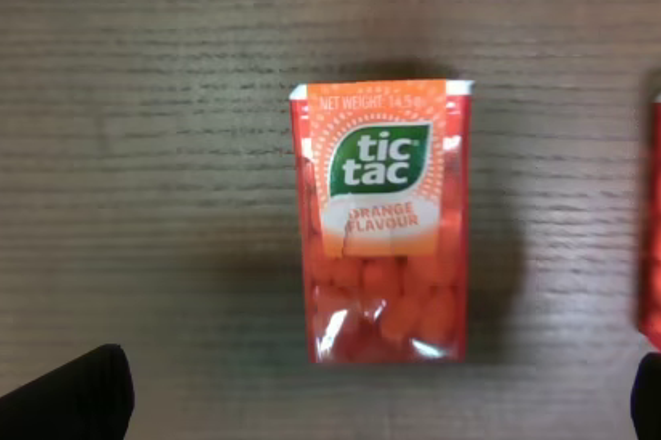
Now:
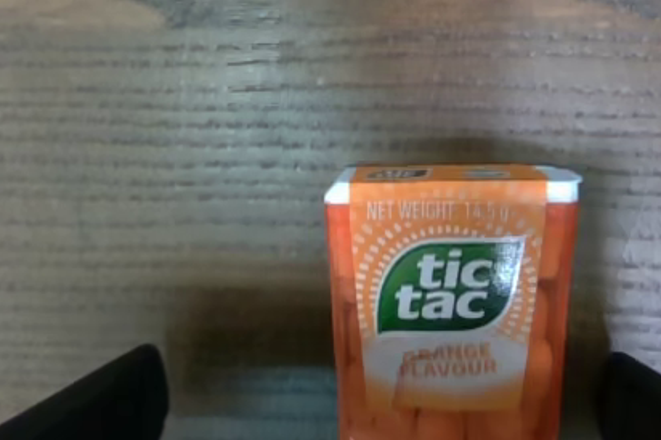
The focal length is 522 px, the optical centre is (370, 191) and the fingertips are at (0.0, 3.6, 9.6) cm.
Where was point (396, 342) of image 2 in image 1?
[344, 203]
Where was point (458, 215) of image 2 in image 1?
[384, 105]
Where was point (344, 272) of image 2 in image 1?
[304, 152]
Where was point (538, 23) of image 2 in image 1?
out of view
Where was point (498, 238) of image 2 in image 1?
[414, 122]
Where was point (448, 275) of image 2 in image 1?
[380, 150]
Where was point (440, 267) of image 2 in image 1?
[374, 144]
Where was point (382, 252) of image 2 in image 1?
[332, 135]
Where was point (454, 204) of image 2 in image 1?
[382, 97]
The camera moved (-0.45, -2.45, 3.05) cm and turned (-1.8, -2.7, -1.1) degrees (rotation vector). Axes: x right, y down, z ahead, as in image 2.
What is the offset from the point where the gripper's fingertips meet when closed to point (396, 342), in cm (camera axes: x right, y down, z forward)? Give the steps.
In image 1: (344, 203)
Lens distortion: small
Without the rotation = (344, 203) rotated by (1.8, 2.7, 1.1) degrees = (369, 186)
Shift in y = 186 - 342 = -156 px
Pixels from centre = 186 - 191 = -5 px
Depth = (focal length * move down - pixels from centre * move ahead) / shift = (522 * (-2.45) - (-5) * 3.05) / (-156) = (-1278.9 - (-15.25)) / (-156) = -1263.65 / (-156) = 8.1 cm
Right of the camera = (x - centre x) * depth / focal length = (396 - 370) * 8.1 / 522 = 0.4 cm
Down from the camera = (y - centre y) * depth / focal length = (342 - 191) * 8.1 / 522 = 2.3 cm
Offset = (right, down, depth) - fingertips = (0.4, 2.3, 8.1) - (0.0, 3.6, 9.6) = (0.4, -1.3, -1.5) cm
Would the fingertips close on that exact spot? maybe
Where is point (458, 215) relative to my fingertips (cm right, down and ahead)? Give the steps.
In image 1: (384, 105)
Lens distortion: small
Without the rotation = (384, 105) rotated by (1.8, 2.7, 1.1) degrees = (411, 88)
Shift in y = 88 - 215 = -127 px
Pixels from centre = 88 - 191 = -103 px
Depth = (focal length * move down - pixels from centre * move ahead) / shift = (522 * (-2.45) - (-103) * 3.05) / (-127) = (-1278.9 - (-314.15)) / (-127) = -964.75 / (-127) = 7.6 cm
Right of the camera = (x - centre x) * depth / focal length = (458 - 370) * 7.6 / 522 = 1.3 cm
Down from the camera = (y - centre y) * depth / focal length = (215 - 191) * 7.6 / 522 = 0.3 cm
Offset = (right, down, depth) - fingertips = (1.3, 0.3, 7.6) - (0.0, 3.6, 9.6) = (1.3, -3.3, -2.0) cm
Would the fingertips close on that exact spot? no
